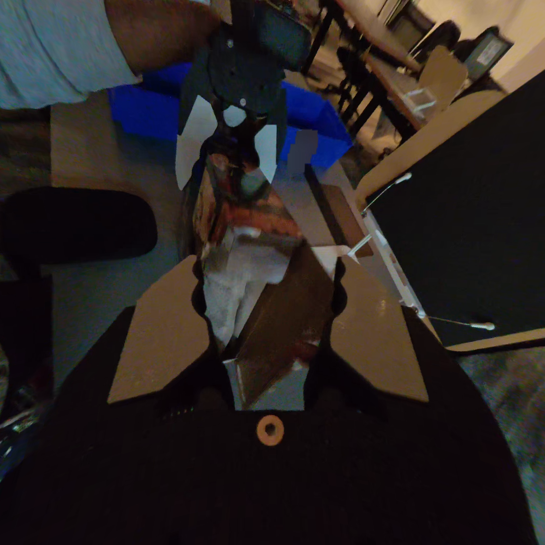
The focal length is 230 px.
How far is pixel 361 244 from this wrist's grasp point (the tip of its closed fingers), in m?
0.419

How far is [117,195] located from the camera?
1.248ft

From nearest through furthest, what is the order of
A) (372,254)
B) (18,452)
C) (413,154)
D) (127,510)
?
(127,510)
(18,452)
(413,154)
(372,254)

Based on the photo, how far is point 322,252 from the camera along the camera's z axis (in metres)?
0.558

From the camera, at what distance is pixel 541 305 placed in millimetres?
281

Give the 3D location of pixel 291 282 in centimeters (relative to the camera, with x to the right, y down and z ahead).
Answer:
(1.4, 0.8, 17.2)

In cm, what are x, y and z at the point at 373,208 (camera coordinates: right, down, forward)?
(18.6, -11.7, 42.1)

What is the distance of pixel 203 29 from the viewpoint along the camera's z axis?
0.721 feet

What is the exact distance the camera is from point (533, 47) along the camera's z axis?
2.948 metres

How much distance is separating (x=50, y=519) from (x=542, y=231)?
0.451 m

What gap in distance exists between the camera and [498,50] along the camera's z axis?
1.992 metres

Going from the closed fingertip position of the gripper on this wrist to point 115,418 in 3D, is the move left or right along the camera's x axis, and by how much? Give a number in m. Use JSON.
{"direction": "left", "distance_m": 0.036}

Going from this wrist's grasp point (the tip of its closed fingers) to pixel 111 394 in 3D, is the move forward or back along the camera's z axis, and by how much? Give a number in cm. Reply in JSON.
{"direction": "back", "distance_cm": 8.4}

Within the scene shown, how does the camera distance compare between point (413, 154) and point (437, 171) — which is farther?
point (413, 154)

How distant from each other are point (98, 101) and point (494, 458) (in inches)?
27.58

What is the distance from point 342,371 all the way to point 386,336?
0.020 m

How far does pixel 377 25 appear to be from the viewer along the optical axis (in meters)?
2.107

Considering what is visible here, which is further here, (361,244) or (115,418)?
(361,244)

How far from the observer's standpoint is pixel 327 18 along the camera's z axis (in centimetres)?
235.1

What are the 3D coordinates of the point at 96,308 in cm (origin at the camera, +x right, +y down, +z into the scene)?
(-24.4, 4.9, 31.7)

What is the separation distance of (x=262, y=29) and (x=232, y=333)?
22.9 centimetres

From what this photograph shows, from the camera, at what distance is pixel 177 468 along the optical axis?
4.4cm

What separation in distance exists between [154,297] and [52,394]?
295mm

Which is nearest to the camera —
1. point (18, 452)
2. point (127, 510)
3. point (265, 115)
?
point (127, 510)

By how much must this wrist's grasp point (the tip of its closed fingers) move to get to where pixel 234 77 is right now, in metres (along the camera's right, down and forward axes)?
(-0.034, -0.168, 0.066)

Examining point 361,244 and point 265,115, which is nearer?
point 265,115

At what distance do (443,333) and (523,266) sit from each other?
0.427 feet
